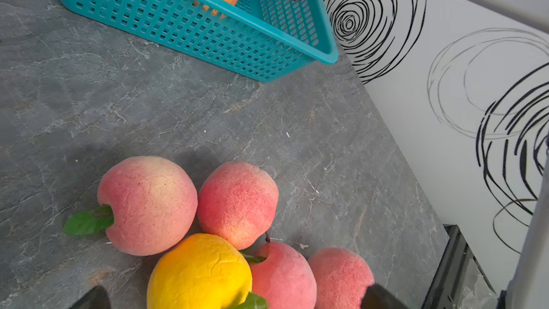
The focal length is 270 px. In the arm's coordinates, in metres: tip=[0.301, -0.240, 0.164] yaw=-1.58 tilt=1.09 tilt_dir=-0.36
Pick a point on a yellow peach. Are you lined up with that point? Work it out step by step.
Yellow peach: pixel (199, 292)
Going straight down, the gripper lands at: (125, 302)
Offset right in the image: about 0.031 m
Offset up in the image: about 0.005 m
Image right, in the arm's axes = (cos(yaw), sin(yaw)) = (cos(-1.58), sin(-1.58)) = (-0.009, -1.000)
Image up, in the arm's axes = (-sin(yaw), cos(yaw)) = (1.000, -0.009)
Move = offset right * image right + offset up * image up = 0.031 * (-0.009, -1.000) + 0.005 * (1.000, -0.009) = (0.005, -0.031) m
Target = tip + move = (0.301, -0.240) + (0.005, -0.031) = (0.306, -0.271) m
Distance to move = sqrt(0.005^2 + (-0.031)^2) = 0.031 m
Lined up (within 0.02 m)? 0.031 >= 0.02, so no
